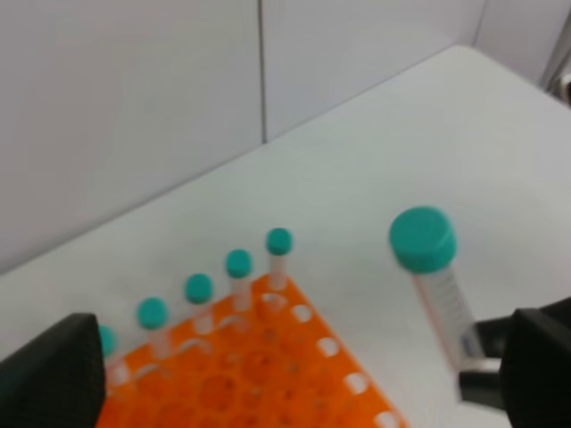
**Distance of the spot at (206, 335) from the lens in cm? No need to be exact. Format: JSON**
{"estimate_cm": 45}

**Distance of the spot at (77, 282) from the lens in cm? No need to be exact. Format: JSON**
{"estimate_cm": 53}

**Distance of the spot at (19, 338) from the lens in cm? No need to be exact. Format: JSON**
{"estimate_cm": 49}

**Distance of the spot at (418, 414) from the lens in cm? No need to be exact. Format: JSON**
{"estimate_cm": 46}

